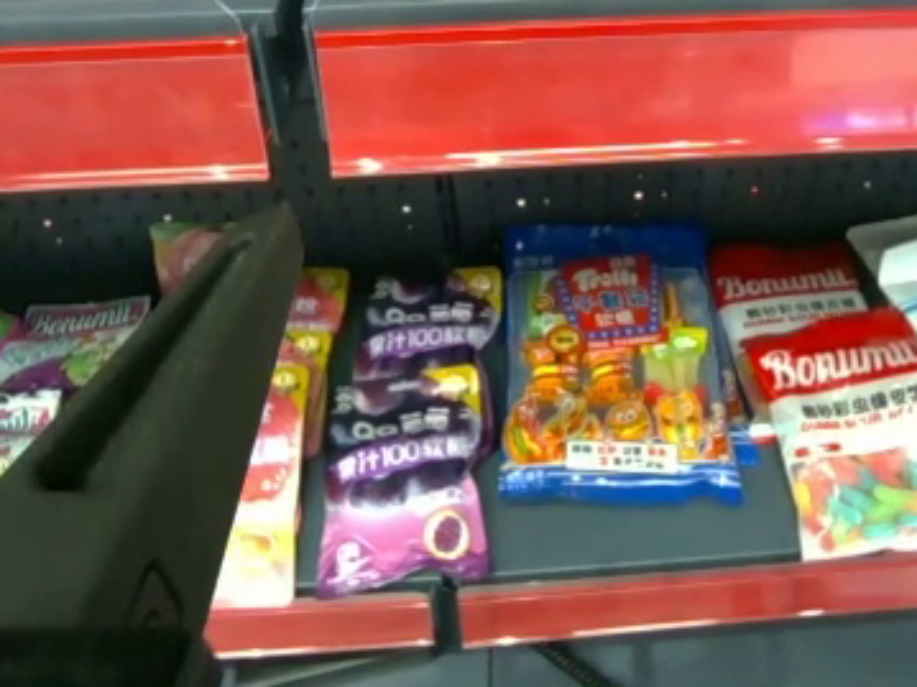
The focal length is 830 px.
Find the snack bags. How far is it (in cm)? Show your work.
Location: (619, 402)
Opposite edges: (509, 363), (719, 363)
Apparent size = 719 − 509 = 210 px
Real size ≈ 15.2 cm
Distance = focal length × real size ÷ apparent size = 830 × 15.2 ÷ 210 = 60.1 cm
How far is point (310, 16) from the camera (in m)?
0.251
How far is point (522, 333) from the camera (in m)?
0.618
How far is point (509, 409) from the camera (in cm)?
57.9
